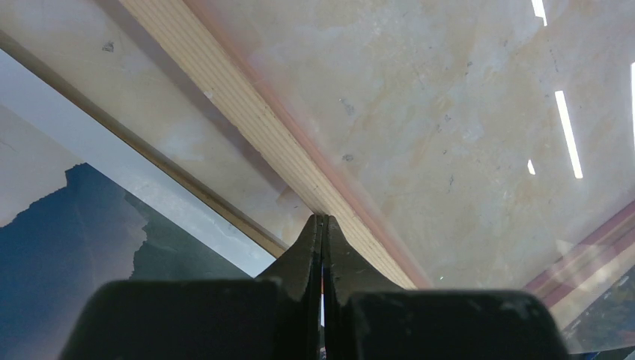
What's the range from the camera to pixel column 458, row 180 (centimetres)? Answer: 19.1
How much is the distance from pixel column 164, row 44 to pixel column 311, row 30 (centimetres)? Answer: 5.8
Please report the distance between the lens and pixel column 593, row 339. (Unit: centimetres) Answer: 30.7
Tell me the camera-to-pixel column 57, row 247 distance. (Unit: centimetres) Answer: 13.6
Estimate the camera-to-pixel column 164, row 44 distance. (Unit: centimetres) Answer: 11.4
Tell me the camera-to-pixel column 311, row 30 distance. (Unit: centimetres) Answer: 13.5
